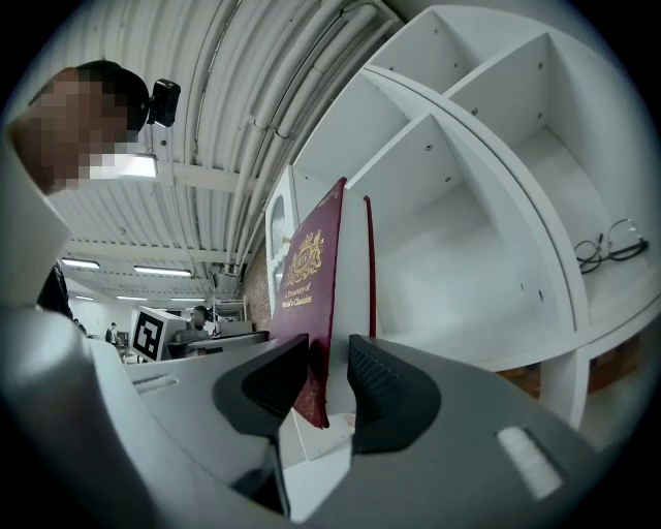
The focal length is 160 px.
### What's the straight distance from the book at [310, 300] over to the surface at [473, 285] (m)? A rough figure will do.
Approximately 0.37 metres

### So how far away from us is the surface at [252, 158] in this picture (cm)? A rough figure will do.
Approximately 98 centimetres

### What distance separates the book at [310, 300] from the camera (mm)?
Approximately 124 millimetres

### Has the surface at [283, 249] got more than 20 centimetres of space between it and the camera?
Yes

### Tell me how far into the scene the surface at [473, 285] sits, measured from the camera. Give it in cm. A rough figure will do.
Approximately 28 centimetres

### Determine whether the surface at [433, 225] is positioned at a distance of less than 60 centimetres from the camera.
Yes

